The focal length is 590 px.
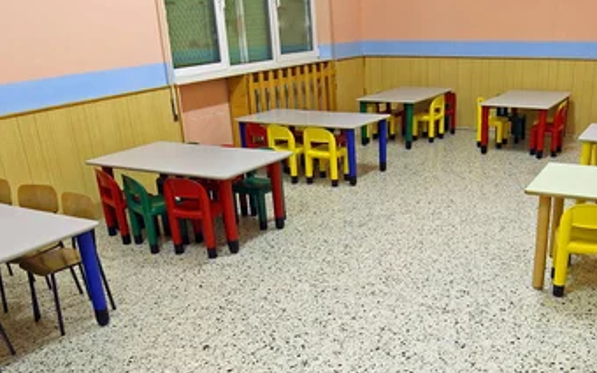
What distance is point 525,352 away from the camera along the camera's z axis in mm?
2854

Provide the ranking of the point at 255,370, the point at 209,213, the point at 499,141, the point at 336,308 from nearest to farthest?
the point at 255,370 < the point at 336,308 < the point at 209,213 < the point at 499,141

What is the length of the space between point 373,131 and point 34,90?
449cm

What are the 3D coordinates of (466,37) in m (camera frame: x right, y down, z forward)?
(2.25, -1.97, 7.96)

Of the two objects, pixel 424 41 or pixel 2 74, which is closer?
pixel 2 74

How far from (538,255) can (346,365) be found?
55.1 inches

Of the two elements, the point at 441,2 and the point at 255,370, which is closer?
the point at 255,370

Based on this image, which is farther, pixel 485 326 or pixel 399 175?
pixel 399 175

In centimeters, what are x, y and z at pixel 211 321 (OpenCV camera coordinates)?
(-50, 78, 345)

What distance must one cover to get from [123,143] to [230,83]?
1640 mm

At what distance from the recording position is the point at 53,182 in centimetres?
498

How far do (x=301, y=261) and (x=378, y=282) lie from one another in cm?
66

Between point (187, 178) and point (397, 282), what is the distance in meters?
1.79

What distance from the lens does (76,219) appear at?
132 inches

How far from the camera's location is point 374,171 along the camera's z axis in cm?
643

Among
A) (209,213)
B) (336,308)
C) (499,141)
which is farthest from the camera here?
(499,141)

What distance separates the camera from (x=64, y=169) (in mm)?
5054

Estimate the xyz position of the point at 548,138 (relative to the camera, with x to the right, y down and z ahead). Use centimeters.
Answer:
(292, -56, 677)

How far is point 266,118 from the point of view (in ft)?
20.5

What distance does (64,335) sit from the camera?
341cm

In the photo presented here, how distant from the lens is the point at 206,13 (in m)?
6.37

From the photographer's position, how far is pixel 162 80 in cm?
580

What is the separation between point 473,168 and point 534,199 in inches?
49.0
